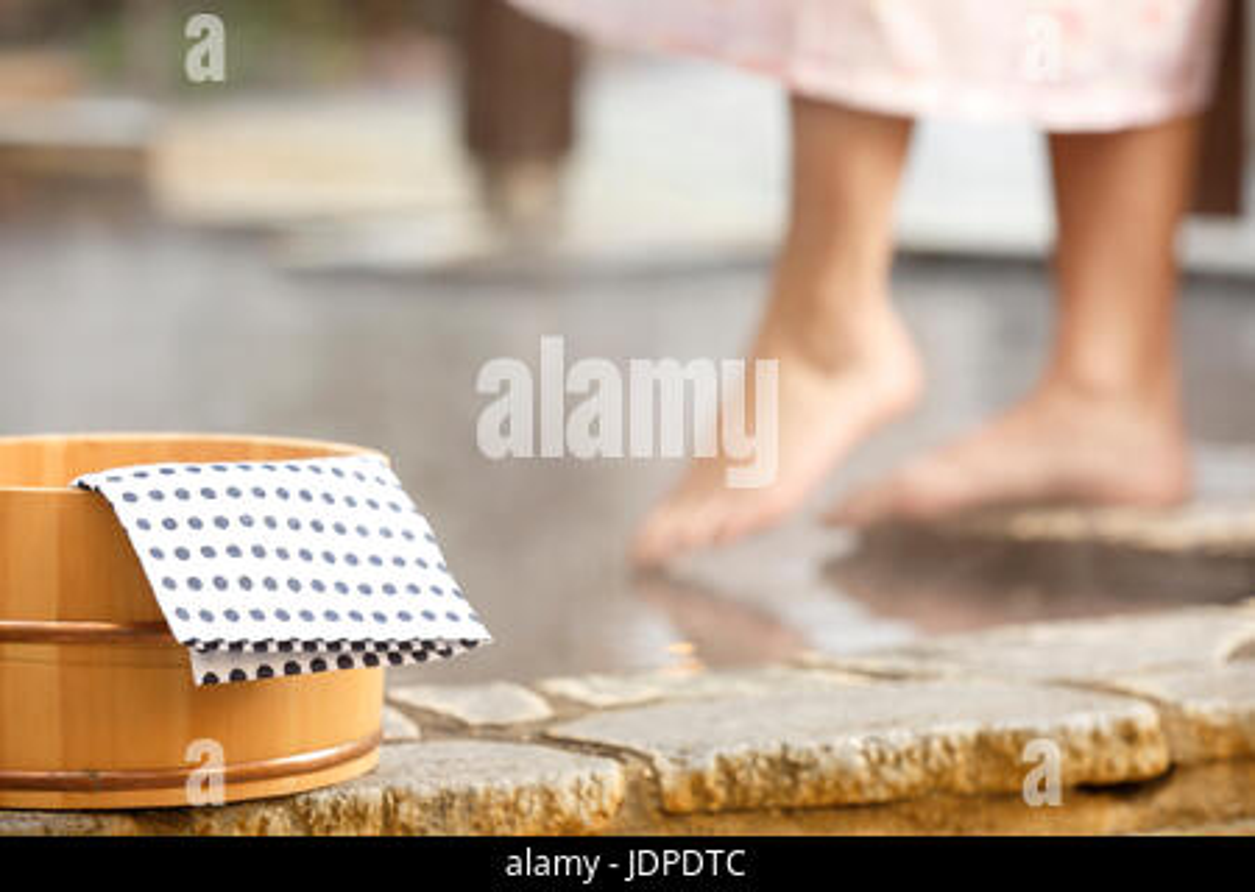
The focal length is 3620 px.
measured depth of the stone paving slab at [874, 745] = 6.1 feet
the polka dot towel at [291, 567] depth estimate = 5.7 feet
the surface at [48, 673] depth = 5.6 feet
